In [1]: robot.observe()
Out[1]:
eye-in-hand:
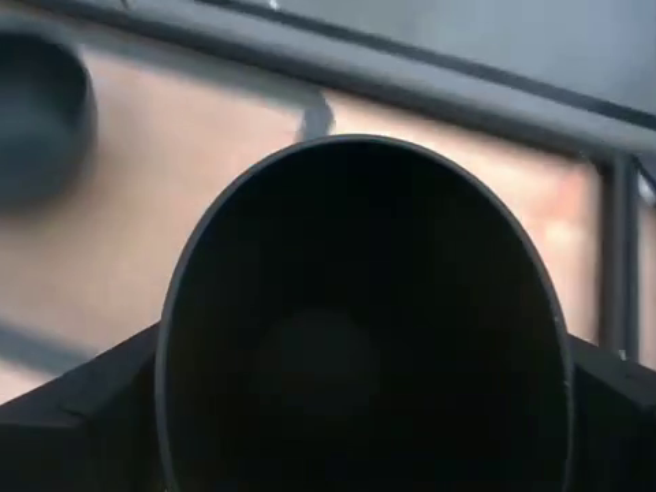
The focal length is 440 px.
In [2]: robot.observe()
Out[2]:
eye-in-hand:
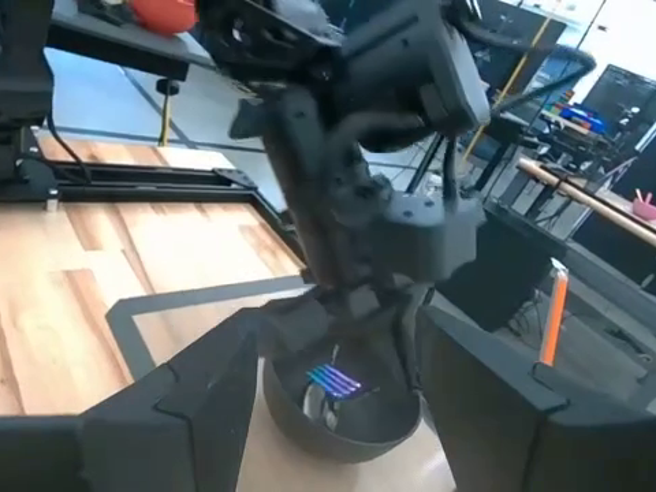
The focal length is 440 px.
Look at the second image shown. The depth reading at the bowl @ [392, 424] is 15.7 in.
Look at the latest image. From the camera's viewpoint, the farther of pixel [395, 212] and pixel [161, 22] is pixel [161, 22].
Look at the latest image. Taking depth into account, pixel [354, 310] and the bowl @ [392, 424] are 7.2 in apart.
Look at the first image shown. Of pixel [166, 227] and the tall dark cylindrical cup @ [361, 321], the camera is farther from pixel [166, 227].
